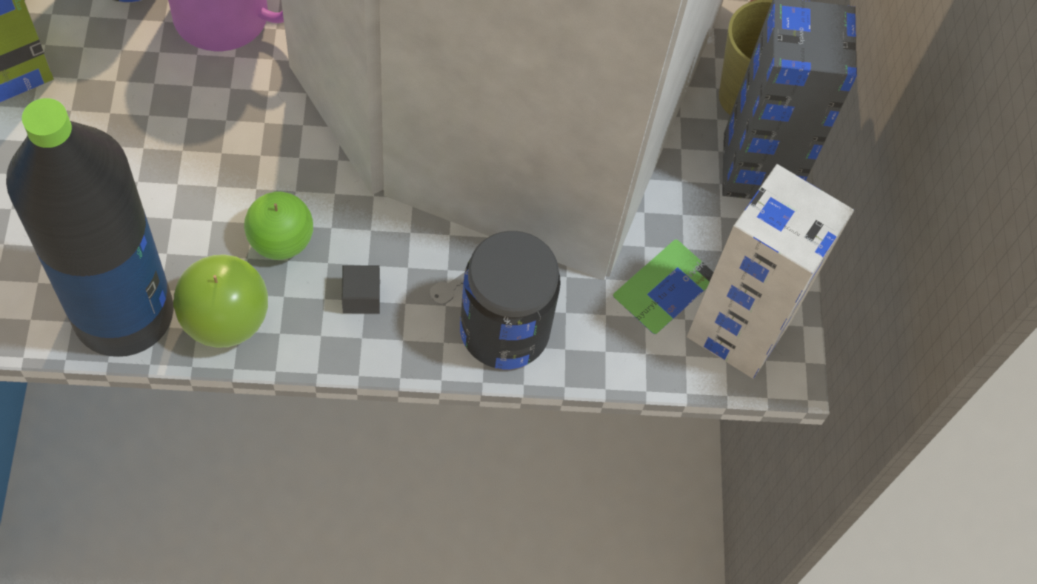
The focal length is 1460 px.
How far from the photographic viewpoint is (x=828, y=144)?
164.8cm

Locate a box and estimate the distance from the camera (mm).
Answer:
(767, 269), 1139 mm

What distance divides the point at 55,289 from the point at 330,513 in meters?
0.97

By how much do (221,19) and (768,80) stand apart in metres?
0.51

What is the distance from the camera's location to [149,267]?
1.17 meters

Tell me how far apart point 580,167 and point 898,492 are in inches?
46.25

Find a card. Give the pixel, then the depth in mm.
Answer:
[664, 286], 1326 mm

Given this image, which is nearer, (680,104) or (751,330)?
(751,330)

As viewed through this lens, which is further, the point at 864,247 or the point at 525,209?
the point at 864,247

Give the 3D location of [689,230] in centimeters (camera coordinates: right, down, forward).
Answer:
(15.9, -5.7, 135.5)

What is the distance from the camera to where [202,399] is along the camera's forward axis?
84.46 inches

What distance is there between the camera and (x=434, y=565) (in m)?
2.06

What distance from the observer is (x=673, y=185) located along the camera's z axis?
1.37 metres

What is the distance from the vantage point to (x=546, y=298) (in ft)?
3.88

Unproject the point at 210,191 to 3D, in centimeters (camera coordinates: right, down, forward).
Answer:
(-28.1, -9.2, 133.7)

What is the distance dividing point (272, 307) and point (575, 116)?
1.130 ft

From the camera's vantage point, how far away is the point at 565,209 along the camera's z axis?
4.079 ft

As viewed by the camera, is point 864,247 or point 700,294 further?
point 864,247

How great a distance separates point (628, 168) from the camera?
1.15 m
